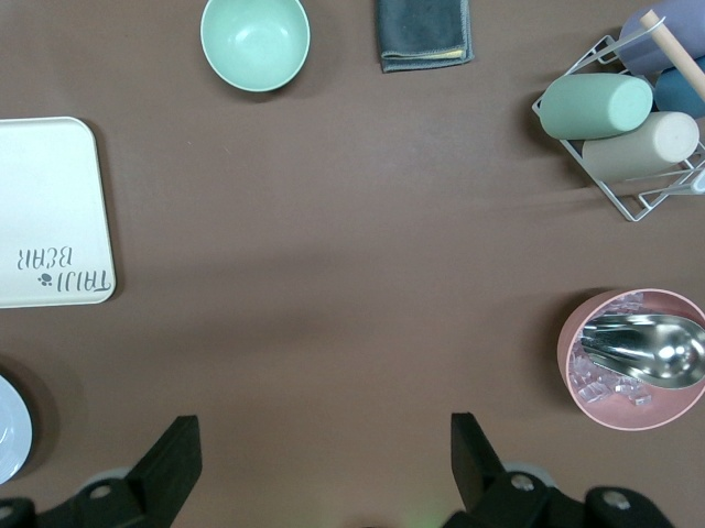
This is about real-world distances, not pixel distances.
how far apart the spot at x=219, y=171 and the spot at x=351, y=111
20.5 centimetres
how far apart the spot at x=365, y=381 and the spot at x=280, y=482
22.2 centimetres
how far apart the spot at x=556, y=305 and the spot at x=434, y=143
30.3 centimetres
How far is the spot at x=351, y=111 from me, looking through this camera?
59.3 centimetres
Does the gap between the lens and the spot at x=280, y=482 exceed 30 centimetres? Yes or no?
yes
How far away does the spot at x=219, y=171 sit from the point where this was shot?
60.6 centimetres
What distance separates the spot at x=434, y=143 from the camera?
60.0 centimetres
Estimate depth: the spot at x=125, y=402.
66.4 centimetres
